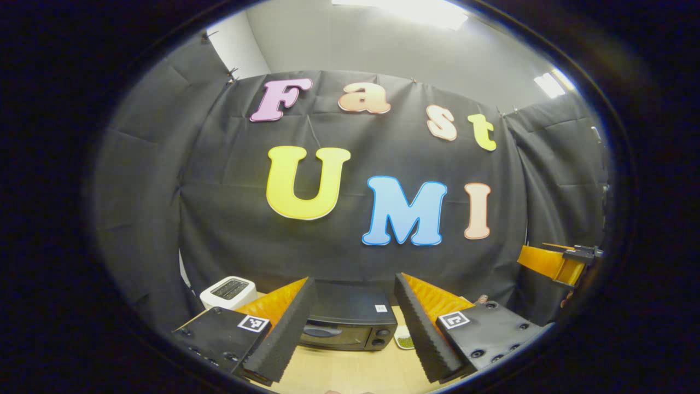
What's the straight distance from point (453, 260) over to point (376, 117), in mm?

889

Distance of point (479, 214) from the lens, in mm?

744

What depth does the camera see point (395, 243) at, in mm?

725

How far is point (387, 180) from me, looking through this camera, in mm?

723

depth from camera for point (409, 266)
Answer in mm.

726

